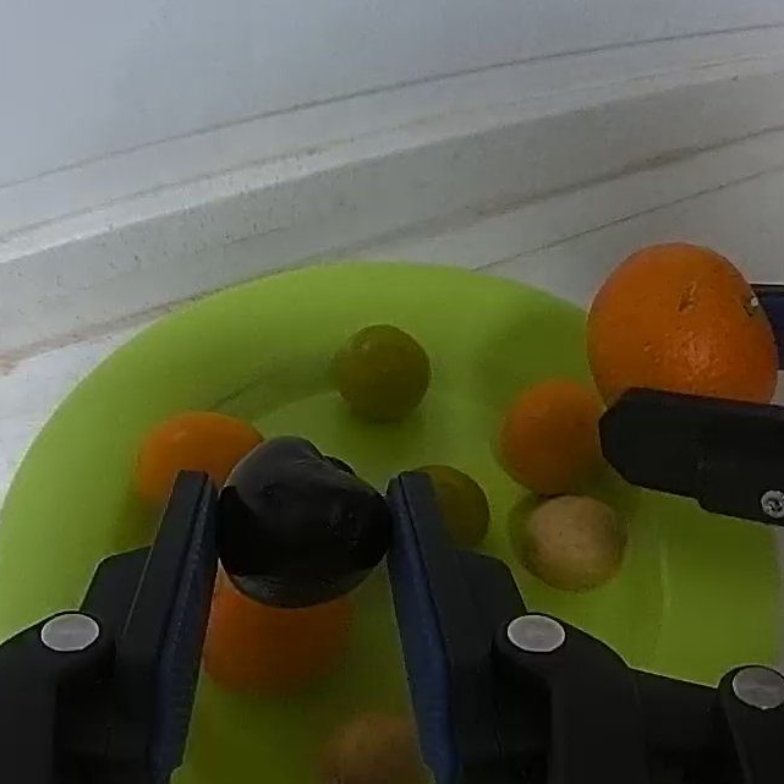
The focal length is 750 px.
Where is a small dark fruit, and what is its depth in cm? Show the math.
Position in the image: (305, 533)
Edges: (229, 476), (361, 582)
Apparent size = √((361 − 229)² + (582 − 476)²) = 169 px
Actual size ≈ 2.6 cm
Depth = focal length × actual size ÷ apparent size = 750 × 2.6 ÷ 169 = 11.5 cm
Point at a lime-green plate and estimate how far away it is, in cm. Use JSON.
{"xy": [66, 488], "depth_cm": 20.3}
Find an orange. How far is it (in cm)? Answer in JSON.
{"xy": [684, 329], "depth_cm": 12.0}
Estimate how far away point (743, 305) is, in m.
0.12
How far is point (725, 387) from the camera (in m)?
0.12
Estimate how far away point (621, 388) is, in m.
0.13
